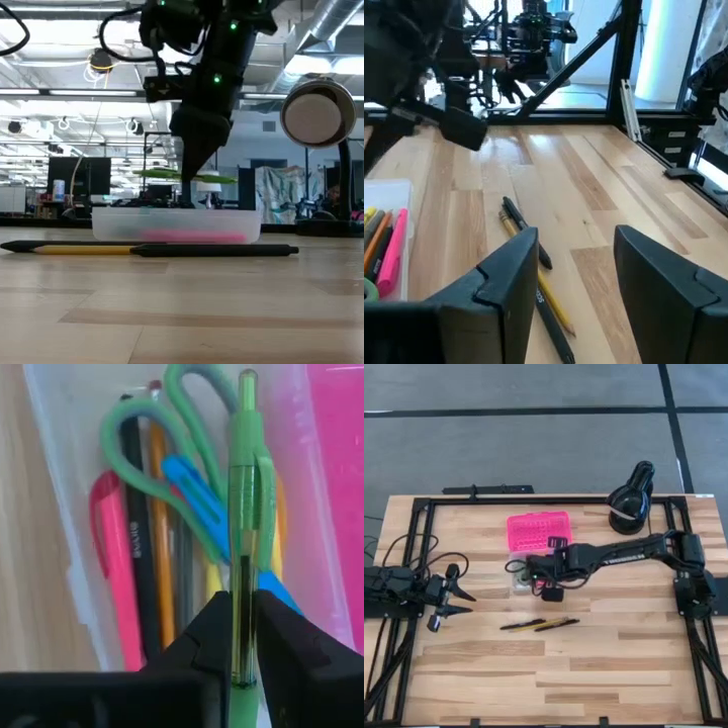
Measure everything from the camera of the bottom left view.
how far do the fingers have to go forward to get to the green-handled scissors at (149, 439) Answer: 7.4cm forward.
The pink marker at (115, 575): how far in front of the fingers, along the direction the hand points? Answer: That'd be 4.6cm.
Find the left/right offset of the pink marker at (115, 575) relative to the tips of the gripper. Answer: It comes to 5.4cm to the left.
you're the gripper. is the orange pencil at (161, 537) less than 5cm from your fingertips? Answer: No
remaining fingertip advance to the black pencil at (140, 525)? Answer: Around 5.9cm to go.
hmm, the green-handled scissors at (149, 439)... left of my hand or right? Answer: I'd say left.
